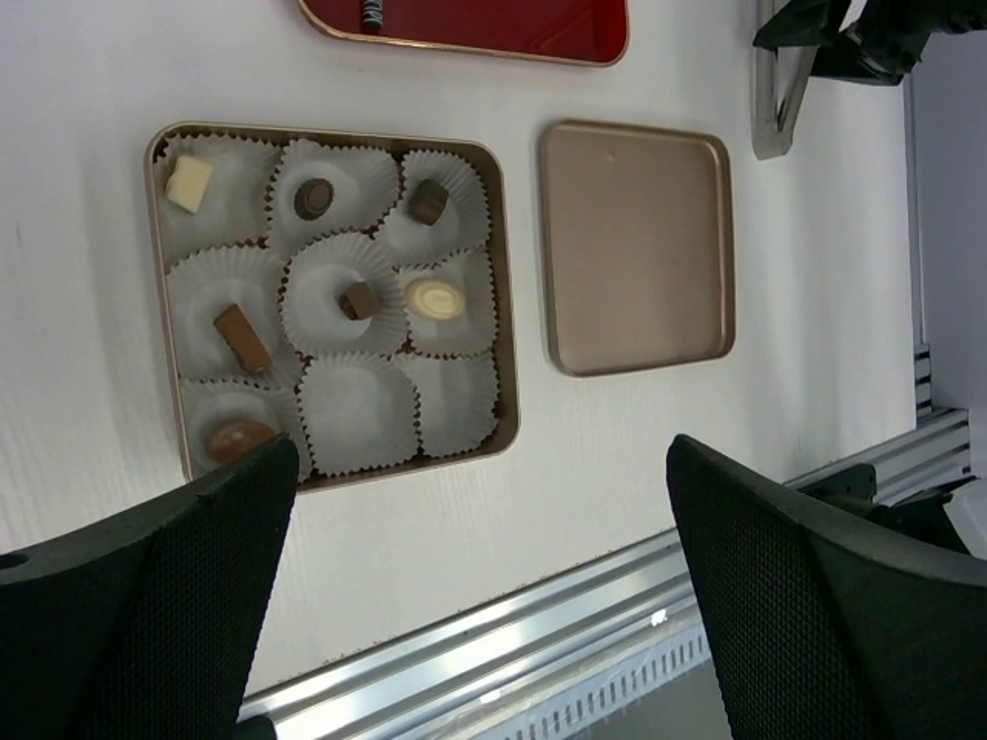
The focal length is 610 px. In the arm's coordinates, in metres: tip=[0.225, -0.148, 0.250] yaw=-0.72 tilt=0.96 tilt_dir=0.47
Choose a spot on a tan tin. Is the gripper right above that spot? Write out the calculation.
Tan tin: at (509, 418)
Going straight down, the gripper lands at: (306, 400)
Error right in the picture ~ 0.119 m
Error up in the picture ~ -0.013 m
Picture right, in the arm's axes = (cos(yaw), sin(yaw)) = (cos(-0.72), sin(-0.72)) = (0.752, -0.659)
Picture up, in the arm's axes = (-sin(yaw), cos(yaw)) = (0.659, 0.752)
Move = error right * picture right + error up * picture up = 0.119 * (0.752, -0.659) + (-0.013) * (0.659, 0.752) = (0.081, -0.088) m
Target = tip + move = (0.225, -0.148) + (0.081, -0.088) = (0.306, -0.236) m
Distance to move = sqrt(0.081**2 + (-0.088)**2) = 0.120 m
Lined up (within 0.02 m)? 0.120 >= 0.02, so no
